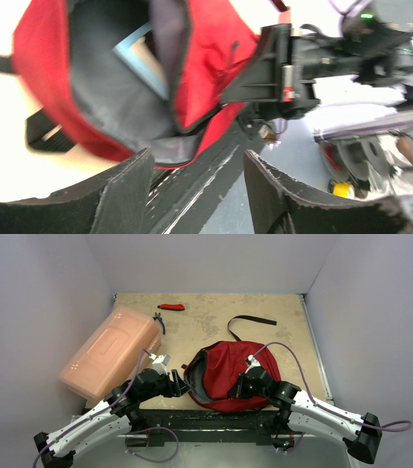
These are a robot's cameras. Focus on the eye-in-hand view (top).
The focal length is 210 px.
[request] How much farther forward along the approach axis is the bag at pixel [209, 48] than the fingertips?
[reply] 0.239 m forward.
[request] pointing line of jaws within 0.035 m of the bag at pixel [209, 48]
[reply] no
